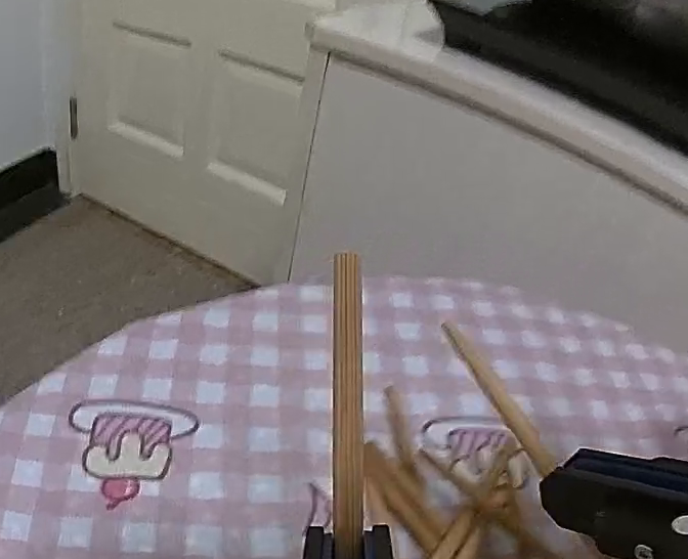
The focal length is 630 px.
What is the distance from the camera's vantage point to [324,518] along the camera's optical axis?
0.750ft

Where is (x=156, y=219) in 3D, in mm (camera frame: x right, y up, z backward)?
(-462, 158, -1525)

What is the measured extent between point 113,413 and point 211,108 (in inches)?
44.19

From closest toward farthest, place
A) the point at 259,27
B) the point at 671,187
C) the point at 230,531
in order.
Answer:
the point at 230,531 < the point at 671,187 < the point at 259,27

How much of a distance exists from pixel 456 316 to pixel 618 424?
0.343 feet

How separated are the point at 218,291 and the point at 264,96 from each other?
1.502 ft

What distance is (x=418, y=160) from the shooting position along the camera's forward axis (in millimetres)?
524

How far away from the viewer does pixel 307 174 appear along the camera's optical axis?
592 mm

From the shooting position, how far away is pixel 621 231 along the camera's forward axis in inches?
18.04

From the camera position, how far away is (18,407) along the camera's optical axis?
9.51 inches

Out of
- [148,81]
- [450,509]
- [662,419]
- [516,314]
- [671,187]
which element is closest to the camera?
[450,509]

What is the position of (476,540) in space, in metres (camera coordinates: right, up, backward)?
(0.050, -0.096, -0.219)

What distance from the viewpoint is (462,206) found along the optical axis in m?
0.524

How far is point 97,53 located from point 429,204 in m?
1.145

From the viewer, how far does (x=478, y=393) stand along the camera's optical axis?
29.6cm

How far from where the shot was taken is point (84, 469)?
0.738 feet

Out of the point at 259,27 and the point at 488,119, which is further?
the point at 259,27

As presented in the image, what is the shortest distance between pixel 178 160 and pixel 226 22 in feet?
1.190

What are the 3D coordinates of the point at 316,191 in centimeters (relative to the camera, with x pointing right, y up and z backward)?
(-2.5, 8.3, -59.5)

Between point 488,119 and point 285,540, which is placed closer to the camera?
point 285,540

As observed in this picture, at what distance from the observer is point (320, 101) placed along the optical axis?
547 millimetres

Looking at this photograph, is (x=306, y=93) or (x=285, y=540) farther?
(x=306, y=93)

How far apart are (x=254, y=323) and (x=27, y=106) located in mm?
1452
